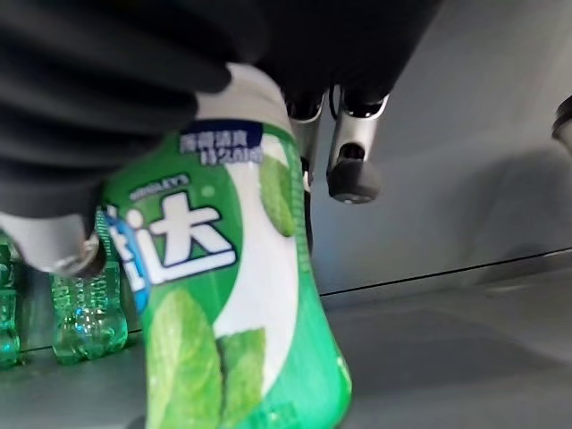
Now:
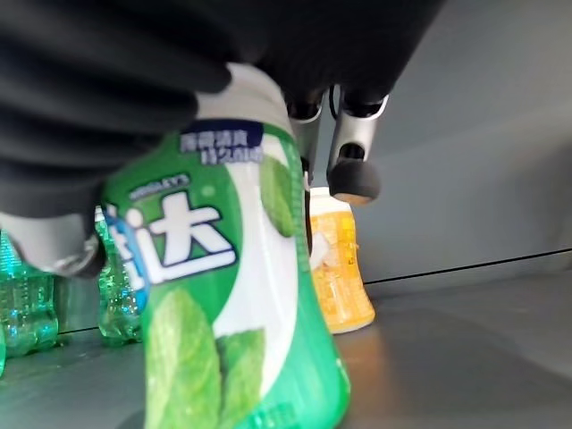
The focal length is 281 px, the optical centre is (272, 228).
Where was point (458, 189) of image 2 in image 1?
[389, 211]
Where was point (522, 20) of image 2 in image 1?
[447, 58]
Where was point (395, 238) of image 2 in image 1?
[335, 256]
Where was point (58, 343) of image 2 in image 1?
[20, 361]
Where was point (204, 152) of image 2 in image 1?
moved
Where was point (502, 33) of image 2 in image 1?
[429, 70]
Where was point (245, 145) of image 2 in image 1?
moved
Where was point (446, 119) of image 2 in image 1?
[379, 148]
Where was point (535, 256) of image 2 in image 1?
[457, 272]
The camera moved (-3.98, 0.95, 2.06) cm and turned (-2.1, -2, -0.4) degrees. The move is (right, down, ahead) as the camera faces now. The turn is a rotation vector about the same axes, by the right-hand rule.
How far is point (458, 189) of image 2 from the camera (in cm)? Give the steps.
In image 1: (389, 211)
Lens distortion: small
Without the rotation = (389, 211) rotated by (2.1, 2, 0.4) degrees = (401, 201)
Shift in x = 401 - 458 = -57 px
Pixels from centre = 401 - 272 = 129 px
Depth = (focal length * move right - pixels from centre * move ahead) / shift = (281 * (-3.98) - 129 * 2.06) / (-57) = (-1118.38 - 265.74) / (-57) = -1384.12 / (-57) = 24.3 cm
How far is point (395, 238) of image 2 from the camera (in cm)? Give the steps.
In image 1: (335, 256)
Lens distortion: small
Without the rotation = (335, 256) rotated by (2.1, 2, 0.4) degrees = (345, 246)
Shift in x = 345 - 395 = -50 px
Pixels from centre = 345 - 272 = 73 px
Depth = (focal length * move right - pixels from centre * move ahead) / shift = (281 * (-3.98) - 73 * 2.06) / (-50) = (-1118.38 - 150.38) / (-50) = -1268.76 / (-50) = 25.4 cm
